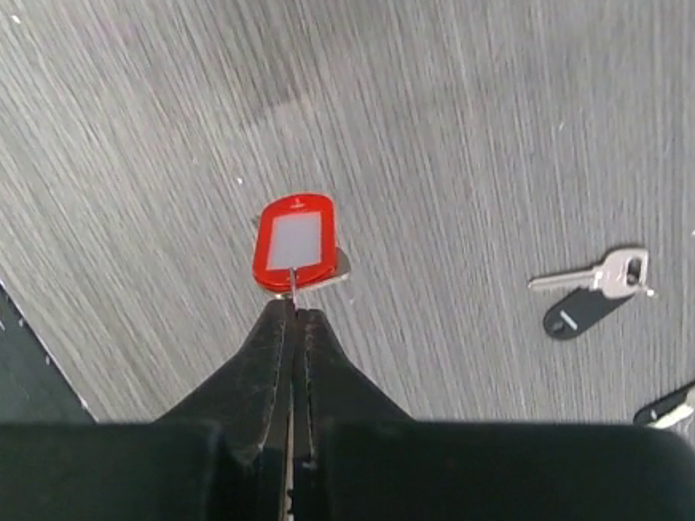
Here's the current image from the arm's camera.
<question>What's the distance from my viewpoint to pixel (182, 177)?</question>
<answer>23.2 centimetres.</answer>
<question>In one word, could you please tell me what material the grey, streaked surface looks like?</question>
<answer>Wood</answer>
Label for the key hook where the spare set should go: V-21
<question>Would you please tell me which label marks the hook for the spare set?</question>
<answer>The spare set should go on the hook labelled V-21.</answer>
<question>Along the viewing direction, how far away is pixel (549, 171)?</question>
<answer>25.7 centimetres.</answer>
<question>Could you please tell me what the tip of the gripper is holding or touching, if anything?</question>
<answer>The gripper's tip is at the lower edge of a red tag with a pale label, and seems to be touching it.</answer>
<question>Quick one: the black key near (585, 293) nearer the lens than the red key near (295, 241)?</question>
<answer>No.</answer>
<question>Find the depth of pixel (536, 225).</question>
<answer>27.1 centimetres.</answer>
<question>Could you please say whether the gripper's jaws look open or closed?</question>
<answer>Closed or nearly closed</answer>
